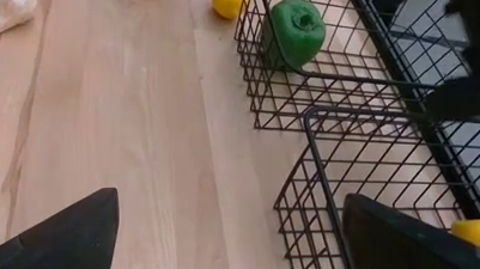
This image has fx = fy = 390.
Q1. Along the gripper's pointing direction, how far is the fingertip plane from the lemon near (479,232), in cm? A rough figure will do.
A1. 23 centimetres

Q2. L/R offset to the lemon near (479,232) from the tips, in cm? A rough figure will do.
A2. right 27 centimetres

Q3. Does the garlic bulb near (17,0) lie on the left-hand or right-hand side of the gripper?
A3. left

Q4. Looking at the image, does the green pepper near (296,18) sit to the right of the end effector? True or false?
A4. true

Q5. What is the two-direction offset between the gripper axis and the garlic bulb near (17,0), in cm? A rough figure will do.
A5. left 22 centimetres, then up 5 centimetres

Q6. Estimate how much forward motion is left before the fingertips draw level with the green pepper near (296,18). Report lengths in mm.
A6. 403 millimetres

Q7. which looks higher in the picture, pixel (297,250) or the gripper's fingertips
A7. the gripper's fingertips

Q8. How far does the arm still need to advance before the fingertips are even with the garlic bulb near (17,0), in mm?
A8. 366 millimetres

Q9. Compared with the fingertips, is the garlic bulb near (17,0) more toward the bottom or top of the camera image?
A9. top

